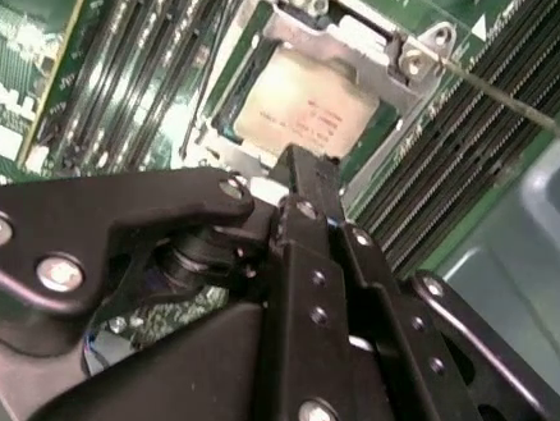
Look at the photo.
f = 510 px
<question>How far is the spot at 15,265 from where the picture was taken? Report lengths in metres.</question>
<answer>0.065 m</answer>
<question>please estimate depth for the spot at 499,115
Report lengths in metres.</question>
<answer>0.191 m</answer>
<question>Judging from the image, how far is the spot at 499,115 from the spot at 171,239? Report lengths in metres.</question>
<answer>0.141 m</answer>
<question>What is the distance between the camera and the spot at 233,271? Report lengths in metres.</question>
<answer>0.113 m</answer>
<question>What distance separates the spot at 444,168 from the camera? Report lengths in metres.</question>
<answer>0.201 m</answer>
<question>Estimate the distance between the camera and the spot at 150,273. Report lengths in metres.</question>
<answer>0.107 m</answer>
<question>how far away is the spot at 171,239 from the camera in this shot
Report lengths in metres.</question>
<answer>0.107 m</answer>
